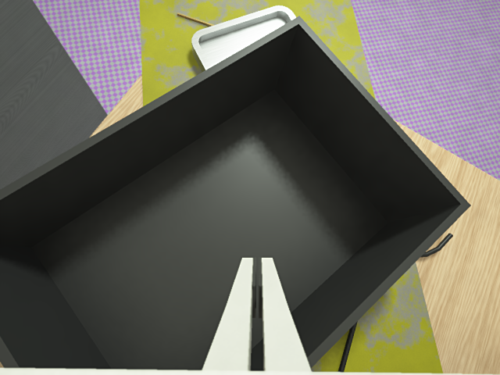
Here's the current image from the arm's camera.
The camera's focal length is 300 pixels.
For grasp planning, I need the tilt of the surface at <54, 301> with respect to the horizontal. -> 90°.
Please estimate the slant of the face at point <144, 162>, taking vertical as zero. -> 0°.
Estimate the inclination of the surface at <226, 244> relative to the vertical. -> 90°.
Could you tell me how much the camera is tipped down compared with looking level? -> 73°.
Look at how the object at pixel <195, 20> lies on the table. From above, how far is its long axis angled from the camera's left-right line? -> 16°.
